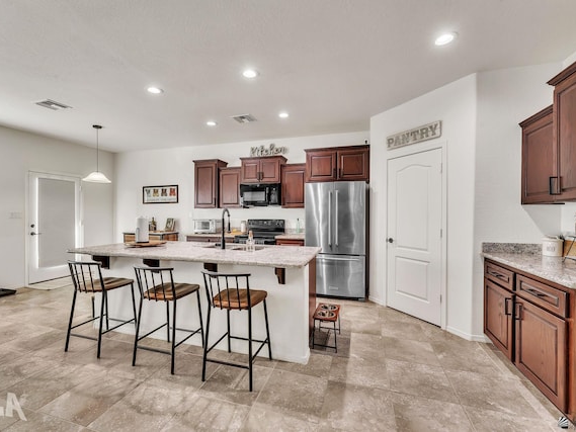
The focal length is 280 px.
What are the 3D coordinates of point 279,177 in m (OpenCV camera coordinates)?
(-0.15, -0.70, 5.11)

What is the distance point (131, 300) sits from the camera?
3.04 metres

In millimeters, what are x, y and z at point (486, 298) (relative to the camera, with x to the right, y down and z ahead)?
(1975, 826, 2868)

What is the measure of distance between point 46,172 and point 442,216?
21.5 feet

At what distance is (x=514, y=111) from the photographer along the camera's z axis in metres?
2.85

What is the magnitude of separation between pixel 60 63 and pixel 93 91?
64 cm

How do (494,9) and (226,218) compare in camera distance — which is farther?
(226,218)

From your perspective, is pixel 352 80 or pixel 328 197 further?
pixel 328 197

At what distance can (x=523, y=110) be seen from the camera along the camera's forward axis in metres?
2.83

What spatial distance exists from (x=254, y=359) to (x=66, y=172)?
17.8 ft

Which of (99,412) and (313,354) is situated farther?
(313,354)

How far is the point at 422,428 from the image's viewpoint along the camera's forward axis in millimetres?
1768

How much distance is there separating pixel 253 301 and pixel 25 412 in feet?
5.42

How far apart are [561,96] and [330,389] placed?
2.77m

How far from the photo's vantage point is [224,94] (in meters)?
3.40

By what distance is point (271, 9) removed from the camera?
1986mm

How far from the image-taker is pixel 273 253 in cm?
271

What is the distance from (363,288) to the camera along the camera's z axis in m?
4.22

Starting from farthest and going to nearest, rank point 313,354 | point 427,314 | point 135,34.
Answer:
1. point 427,314
2. point 313,354
3. point 135,34

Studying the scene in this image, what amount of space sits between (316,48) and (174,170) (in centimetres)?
463

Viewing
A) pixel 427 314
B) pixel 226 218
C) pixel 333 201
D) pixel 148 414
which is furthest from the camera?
pixel 226 218

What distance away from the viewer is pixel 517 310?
2.32 metres

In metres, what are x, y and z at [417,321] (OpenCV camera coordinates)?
(1.57, 1.28, 3.48)
